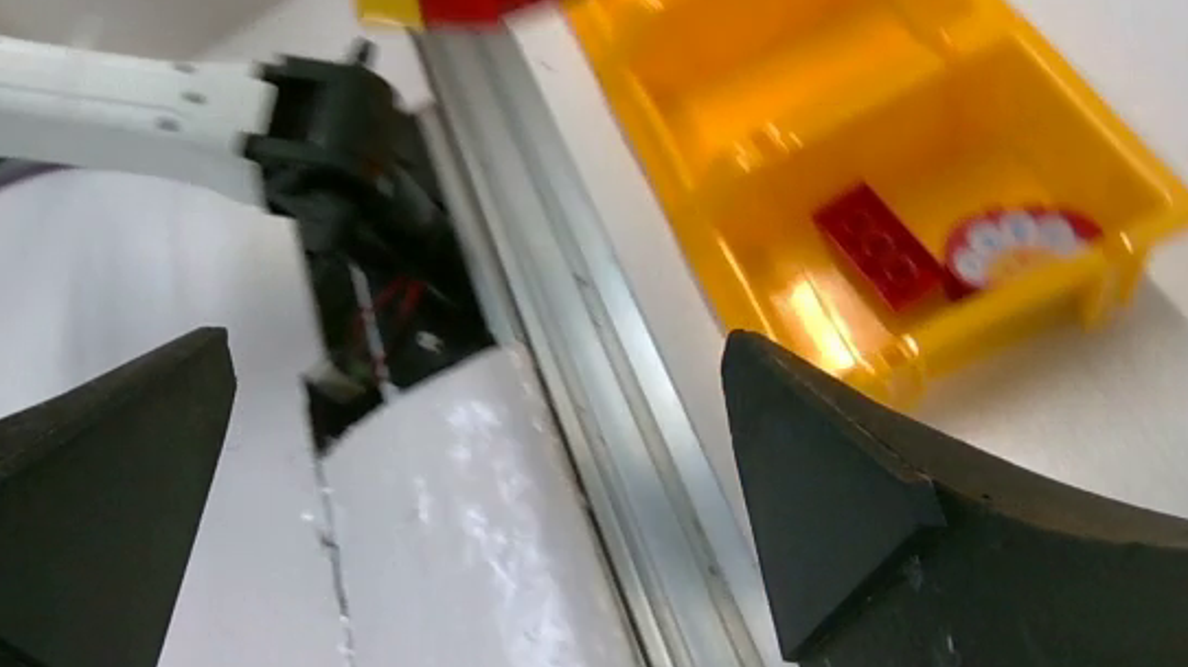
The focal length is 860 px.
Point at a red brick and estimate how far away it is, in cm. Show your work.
Location: (877, 240)
Edges: (857, 270), (904, 227)
Size in pixels = sqrt((904 - 857)^2 + (270 - 227)^2) = 64 px
Actual size ≈ 3.1 cm
Depth = focal length * actual size / size in pixels = 860 * 3.1 / 64 = 41.7 cm
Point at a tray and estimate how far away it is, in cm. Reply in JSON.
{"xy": [816, 51], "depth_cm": 50.1}
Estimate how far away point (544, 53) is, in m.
0.598
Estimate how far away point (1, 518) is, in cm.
8.3
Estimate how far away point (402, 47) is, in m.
0.654
